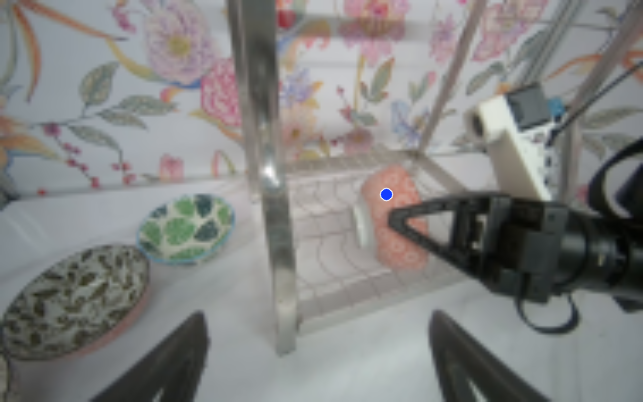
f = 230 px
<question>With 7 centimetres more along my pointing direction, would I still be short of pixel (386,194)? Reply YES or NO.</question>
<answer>YES</answer>
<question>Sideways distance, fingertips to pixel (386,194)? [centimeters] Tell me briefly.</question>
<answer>Should be 6.3 centimetres right.</answer>
